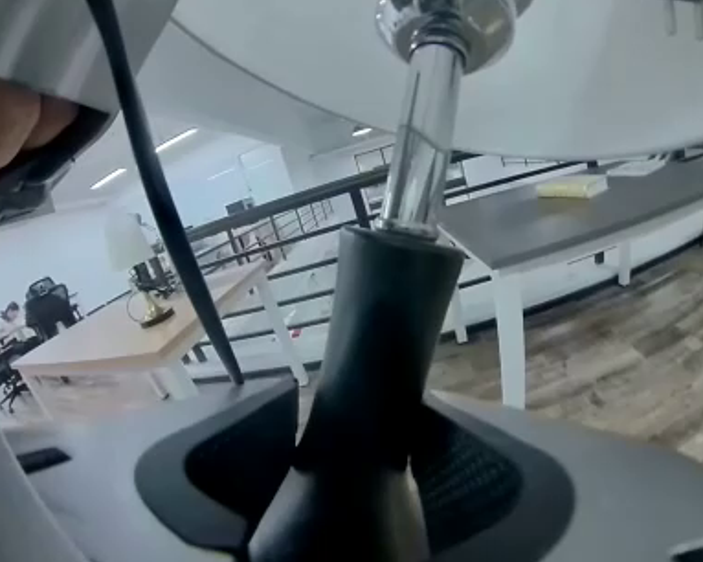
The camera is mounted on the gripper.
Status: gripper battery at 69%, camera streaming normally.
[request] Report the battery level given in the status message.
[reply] Battery at 69%
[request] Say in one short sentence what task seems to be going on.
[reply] The gripper seems to be handling or approaching an object with a shiny metal stem, though the exact task isn't clear.
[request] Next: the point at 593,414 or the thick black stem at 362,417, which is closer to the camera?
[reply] The thick black stem at 362,417.
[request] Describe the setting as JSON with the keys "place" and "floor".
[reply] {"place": "bright indoor office with desks and a railing", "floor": "wood-look planks"}
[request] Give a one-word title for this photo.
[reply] Office
